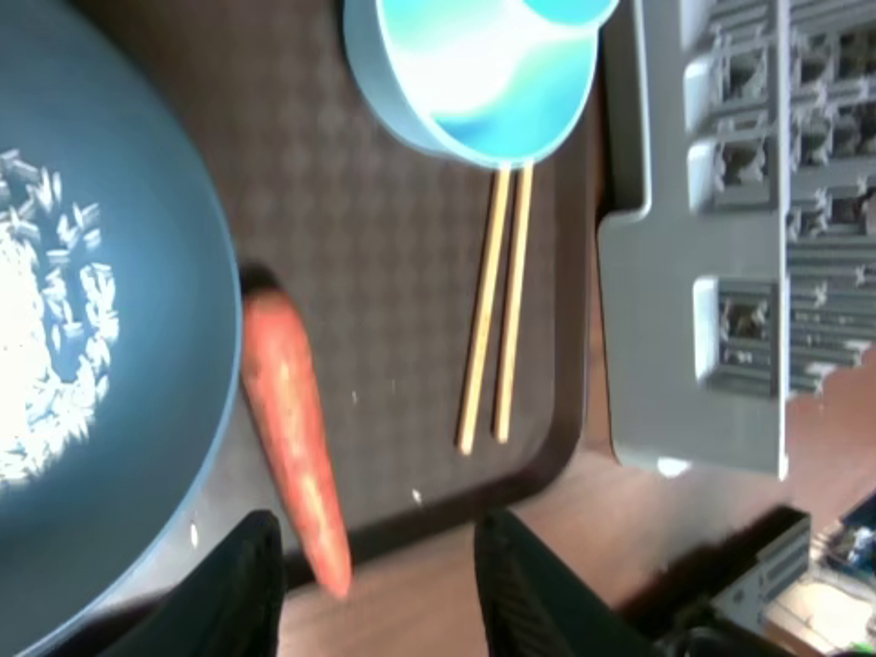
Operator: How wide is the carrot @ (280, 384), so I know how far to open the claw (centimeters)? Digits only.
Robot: 2.3
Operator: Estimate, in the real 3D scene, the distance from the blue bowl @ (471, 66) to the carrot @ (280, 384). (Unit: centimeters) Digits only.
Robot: 16.7
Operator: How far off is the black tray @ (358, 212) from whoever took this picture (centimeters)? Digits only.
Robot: 26.3
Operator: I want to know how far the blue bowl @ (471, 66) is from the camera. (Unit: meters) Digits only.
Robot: 0.269
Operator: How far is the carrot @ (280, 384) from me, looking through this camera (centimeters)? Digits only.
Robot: 22.6
